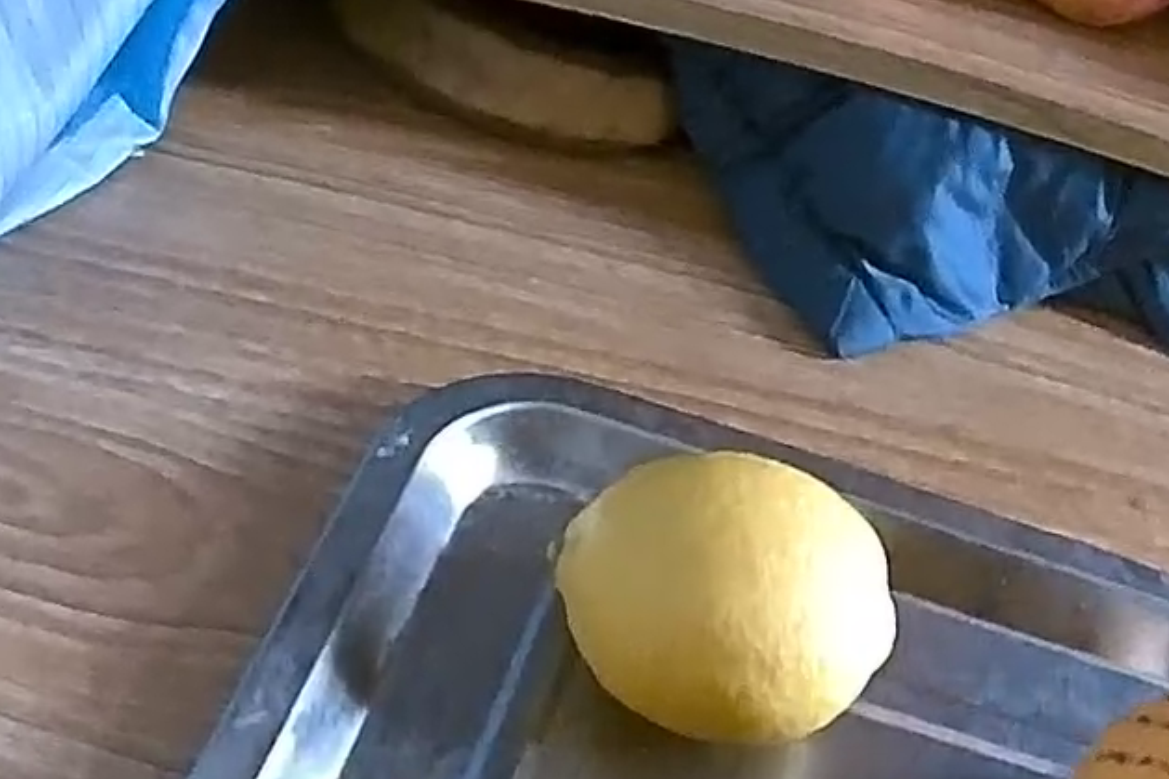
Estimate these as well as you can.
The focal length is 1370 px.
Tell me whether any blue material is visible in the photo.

Yes, there is.

Can you estimate how wide the big lemon seen at column 725, row 595 actually is?

Approximately 2.4 in.

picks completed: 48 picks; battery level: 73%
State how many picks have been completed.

48 picks have been completed.

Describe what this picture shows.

A yellow lemon sits on a shiny metal tray on a wood-grain surface, with crumpled blue material and a wooden shelf or board behind it.

